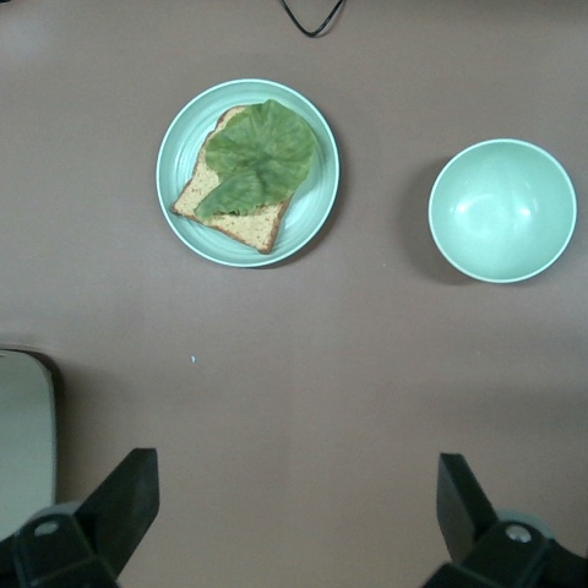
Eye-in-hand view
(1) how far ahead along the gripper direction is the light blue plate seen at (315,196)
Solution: 14.0 in
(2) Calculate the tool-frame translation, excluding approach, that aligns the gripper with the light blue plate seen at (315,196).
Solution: left by 0.2 in, up by 5.5 in
